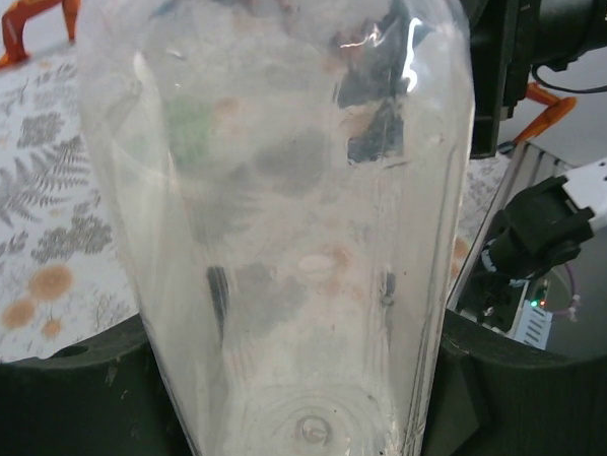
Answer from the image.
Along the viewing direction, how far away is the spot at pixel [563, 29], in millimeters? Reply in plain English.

The range from the camera to the spot at pixel [563, 29] is 204 mm.

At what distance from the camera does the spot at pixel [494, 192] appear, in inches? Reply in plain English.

In camera coordinates, the spot at pixel [494, 192] has a depth of 25.6 in.

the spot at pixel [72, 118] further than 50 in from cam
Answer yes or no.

no

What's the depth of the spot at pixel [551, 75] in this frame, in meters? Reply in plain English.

From the viewpoint of this photo, the spot at pixel [551, 75] is 0.655 m away.

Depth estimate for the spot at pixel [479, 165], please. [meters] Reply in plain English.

The range from the camera to the spot at pixel [479, 165] is 0.682 m.

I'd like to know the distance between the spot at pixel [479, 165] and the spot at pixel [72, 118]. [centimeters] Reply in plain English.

distance from the spot at pixel [479, 165] to the spot at pixel [72, 118] is roughly 64.5 cm

